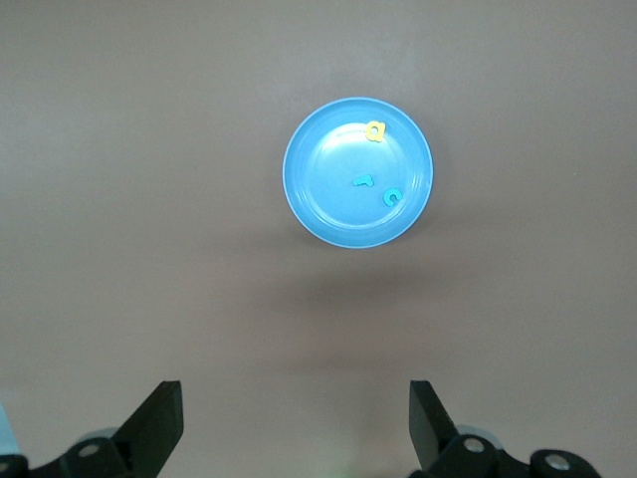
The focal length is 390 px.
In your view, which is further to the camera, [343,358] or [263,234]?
[343,358]

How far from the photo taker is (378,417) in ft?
2.050

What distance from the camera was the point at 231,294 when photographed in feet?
1.950

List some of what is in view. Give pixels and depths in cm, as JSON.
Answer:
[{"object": "blue plate", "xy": [328, 190], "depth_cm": 53.6}]

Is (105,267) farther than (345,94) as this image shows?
Yes

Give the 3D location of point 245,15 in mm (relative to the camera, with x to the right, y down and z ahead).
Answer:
(-99, -295, 495)

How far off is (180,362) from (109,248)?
21.6 centimetres

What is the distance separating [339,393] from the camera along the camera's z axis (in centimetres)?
62.0

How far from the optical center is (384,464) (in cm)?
64.7

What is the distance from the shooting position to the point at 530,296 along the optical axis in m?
0.550

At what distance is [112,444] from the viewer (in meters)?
0.108

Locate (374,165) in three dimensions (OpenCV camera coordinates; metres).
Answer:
(0.072, -0.105, 0.523)

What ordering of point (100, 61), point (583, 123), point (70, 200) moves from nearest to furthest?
point (583, 123) → point (100, 61) → point (70, 200)

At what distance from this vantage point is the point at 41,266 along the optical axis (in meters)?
0.615

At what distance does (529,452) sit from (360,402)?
281 mm

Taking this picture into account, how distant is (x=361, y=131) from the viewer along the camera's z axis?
51.3 cm

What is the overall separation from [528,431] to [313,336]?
0.373 meters

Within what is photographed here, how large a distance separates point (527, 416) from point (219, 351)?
0.497 metres
